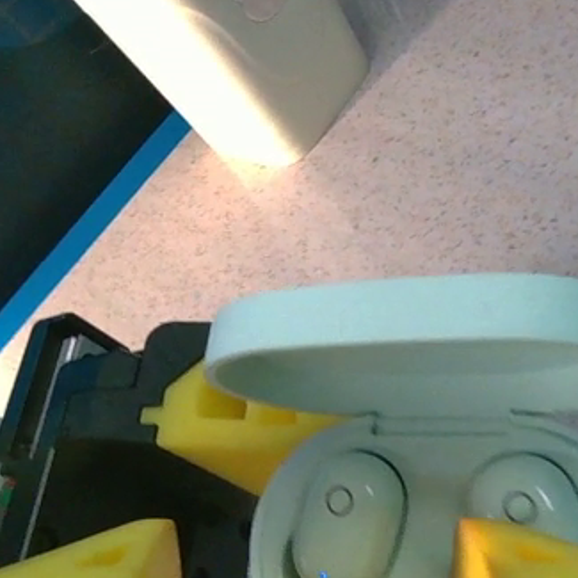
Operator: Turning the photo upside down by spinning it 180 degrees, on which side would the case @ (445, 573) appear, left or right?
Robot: Left
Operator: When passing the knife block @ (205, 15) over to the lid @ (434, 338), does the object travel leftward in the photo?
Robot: No
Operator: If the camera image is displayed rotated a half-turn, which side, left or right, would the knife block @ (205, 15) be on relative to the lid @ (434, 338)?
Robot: Right
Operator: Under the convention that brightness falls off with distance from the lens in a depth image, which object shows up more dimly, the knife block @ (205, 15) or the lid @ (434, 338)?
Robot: The knife block
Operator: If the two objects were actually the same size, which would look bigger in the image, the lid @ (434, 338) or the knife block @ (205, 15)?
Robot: The lid
